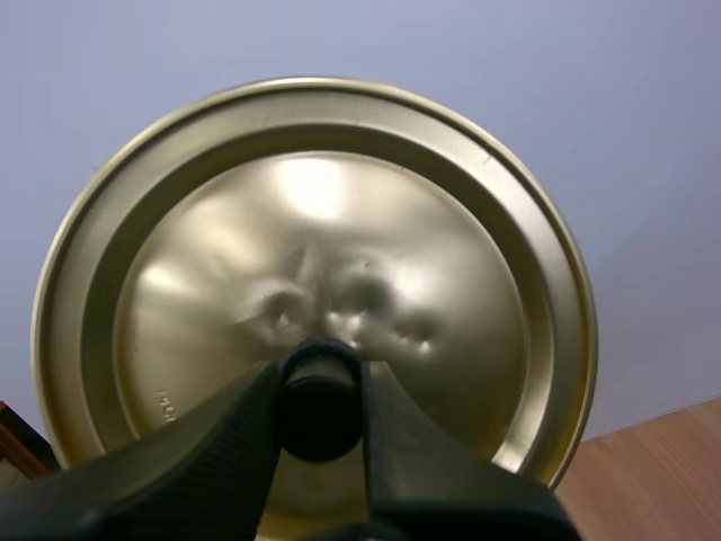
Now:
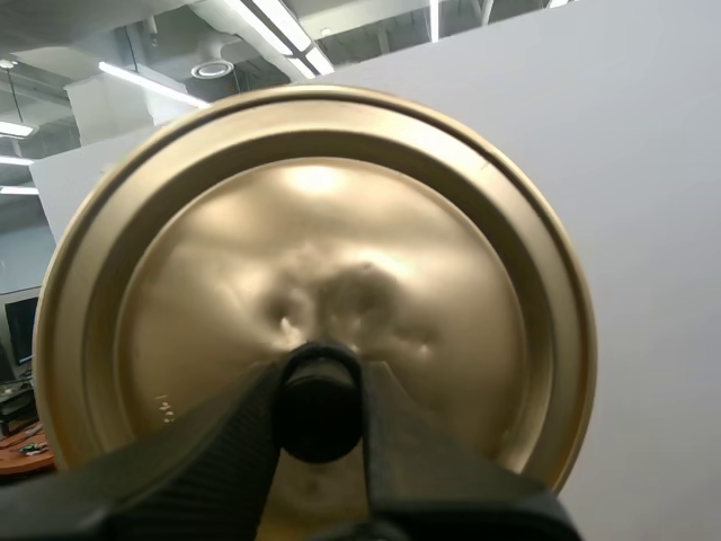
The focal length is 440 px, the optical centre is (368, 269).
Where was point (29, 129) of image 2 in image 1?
out of view
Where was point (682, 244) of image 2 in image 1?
[571, 38]
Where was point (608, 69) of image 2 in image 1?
out of view
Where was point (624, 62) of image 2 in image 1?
out of view
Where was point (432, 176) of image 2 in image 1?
moved
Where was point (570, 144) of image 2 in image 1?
out of view
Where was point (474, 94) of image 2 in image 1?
out of view
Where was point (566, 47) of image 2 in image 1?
out of view
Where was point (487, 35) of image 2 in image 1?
out of view
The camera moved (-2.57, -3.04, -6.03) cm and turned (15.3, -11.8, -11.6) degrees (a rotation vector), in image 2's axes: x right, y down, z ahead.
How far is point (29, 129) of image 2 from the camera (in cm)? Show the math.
Same point in image 1: out of view, so can't triangulate
Depth by eye: about 374.3 cm
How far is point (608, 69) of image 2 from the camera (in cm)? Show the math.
Same point in image 1: out of view, so can't triangulate
Depth by eye: about 42.6 cm
